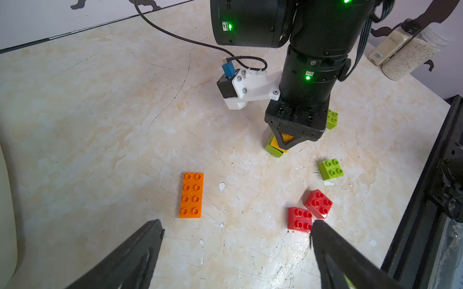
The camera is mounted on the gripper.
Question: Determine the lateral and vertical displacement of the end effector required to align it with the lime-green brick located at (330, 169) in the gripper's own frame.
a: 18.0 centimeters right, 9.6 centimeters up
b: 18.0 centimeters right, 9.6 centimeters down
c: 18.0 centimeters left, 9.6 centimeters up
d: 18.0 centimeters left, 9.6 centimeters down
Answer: b

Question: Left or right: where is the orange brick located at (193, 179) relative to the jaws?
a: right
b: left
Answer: b

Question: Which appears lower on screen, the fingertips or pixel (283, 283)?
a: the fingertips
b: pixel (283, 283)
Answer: b

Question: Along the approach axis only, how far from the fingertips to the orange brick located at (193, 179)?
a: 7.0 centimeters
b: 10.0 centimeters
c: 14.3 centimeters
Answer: c

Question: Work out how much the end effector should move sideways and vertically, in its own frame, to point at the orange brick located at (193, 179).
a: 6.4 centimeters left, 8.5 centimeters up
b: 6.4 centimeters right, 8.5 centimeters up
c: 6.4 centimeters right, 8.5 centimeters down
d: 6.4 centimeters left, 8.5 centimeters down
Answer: d

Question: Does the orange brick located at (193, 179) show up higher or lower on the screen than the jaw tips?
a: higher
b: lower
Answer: a

